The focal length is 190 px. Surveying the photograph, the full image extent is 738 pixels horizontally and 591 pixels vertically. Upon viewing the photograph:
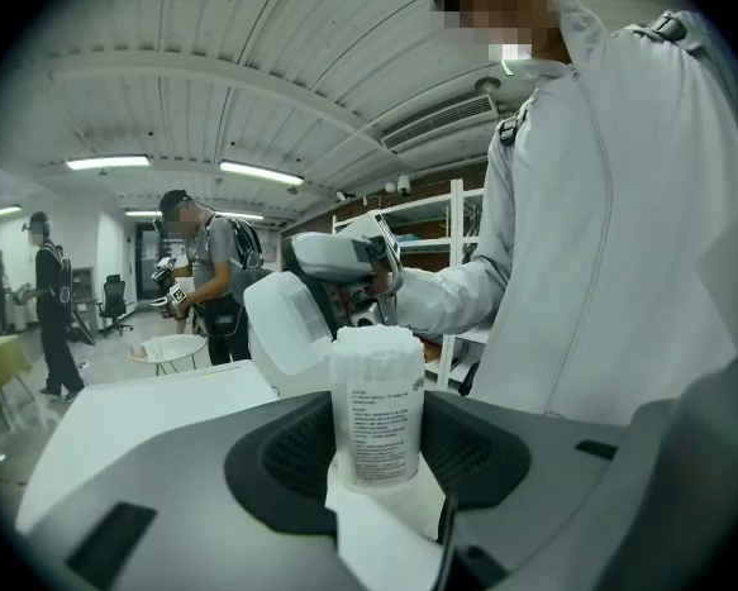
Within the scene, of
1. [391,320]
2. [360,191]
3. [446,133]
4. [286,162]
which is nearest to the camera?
[391,320]

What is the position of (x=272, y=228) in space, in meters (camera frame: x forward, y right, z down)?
(5.257, -2.879, -2.007)

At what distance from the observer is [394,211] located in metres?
2.326

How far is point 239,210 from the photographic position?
445.3 cm

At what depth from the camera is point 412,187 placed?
282.3 cm

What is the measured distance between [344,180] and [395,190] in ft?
6.311

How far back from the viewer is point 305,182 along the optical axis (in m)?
3.738

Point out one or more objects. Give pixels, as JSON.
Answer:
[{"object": "cotton swab container", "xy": [375, 409]}]

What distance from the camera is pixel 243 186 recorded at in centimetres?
354.3

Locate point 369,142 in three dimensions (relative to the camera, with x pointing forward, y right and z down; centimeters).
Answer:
(211.2, -1.1, -199.5)

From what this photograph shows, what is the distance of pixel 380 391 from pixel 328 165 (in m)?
3.891

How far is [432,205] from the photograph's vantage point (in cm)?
199.6

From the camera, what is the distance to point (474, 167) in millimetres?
2075

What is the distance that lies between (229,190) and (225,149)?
1.783 metres

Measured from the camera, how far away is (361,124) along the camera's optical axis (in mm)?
1897

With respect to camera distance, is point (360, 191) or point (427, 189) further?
point (360, 191)

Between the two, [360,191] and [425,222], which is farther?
[360,191]

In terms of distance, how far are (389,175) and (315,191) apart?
1.759 metres
